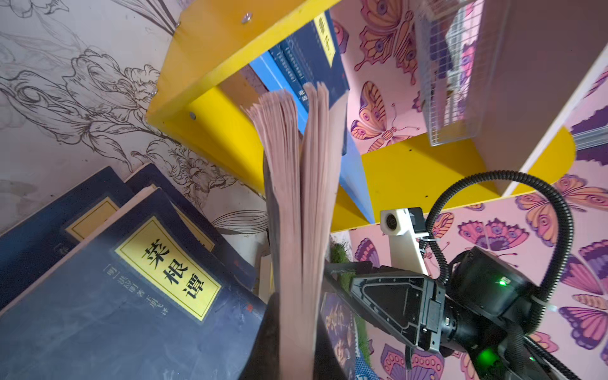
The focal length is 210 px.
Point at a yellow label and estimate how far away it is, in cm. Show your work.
Location: (150, 250)
Opposite edges: (134, 232), (208, 310)
Apparent span = sqrt((208 - 134)^2 + (310 - 232)^2) = 108 px
Real span ≈ 9.0 cm
Distance = focal length * real span / apparent span = 210 * 9.0 / 108 = 17.5 cm
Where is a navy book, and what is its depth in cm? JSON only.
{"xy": [148, 176], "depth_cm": 19.8}
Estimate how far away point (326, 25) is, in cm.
27.7
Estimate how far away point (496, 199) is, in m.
0.449
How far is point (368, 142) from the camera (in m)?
0.718
